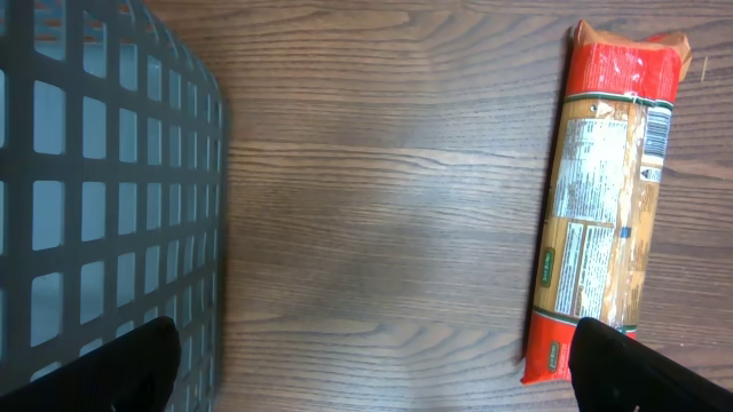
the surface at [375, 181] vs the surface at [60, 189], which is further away The surface at [375, 181].
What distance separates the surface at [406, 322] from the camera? ~34.9 centimeters.
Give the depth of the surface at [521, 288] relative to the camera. ~33.8 centimeters.
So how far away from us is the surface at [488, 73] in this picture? ~33.2 centimeters.
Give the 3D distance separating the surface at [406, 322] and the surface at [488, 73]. ~23.9 centimeters.
